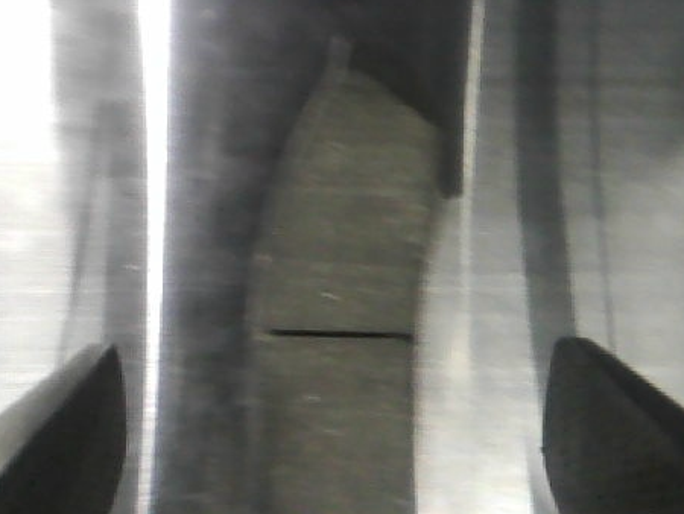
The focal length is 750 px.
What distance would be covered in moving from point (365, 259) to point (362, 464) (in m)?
0.044

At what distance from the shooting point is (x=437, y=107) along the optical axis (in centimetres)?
16.6

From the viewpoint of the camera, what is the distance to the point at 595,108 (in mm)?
168

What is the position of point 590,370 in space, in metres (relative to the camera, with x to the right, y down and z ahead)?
(0.034, 0.015, 0.105)

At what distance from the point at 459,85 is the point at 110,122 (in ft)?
0.255

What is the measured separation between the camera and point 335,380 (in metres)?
0.161

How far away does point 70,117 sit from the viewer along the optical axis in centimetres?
16.3

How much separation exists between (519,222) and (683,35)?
0.056 m

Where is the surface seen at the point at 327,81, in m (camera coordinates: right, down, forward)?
(-0.003, -0.038, 0.160)

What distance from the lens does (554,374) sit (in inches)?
4.65

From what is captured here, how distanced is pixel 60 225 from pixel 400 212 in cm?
7.5

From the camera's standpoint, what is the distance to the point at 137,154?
164 mm

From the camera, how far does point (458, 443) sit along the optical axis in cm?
17.5

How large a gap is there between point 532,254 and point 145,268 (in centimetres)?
8.7

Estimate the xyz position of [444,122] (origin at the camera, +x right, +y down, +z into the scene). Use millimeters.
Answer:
(23, -30, 166)

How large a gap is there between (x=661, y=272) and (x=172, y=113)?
0.116 m

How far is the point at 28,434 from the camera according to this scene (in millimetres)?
89

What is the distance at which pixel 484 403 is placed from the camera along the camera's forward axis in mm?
175
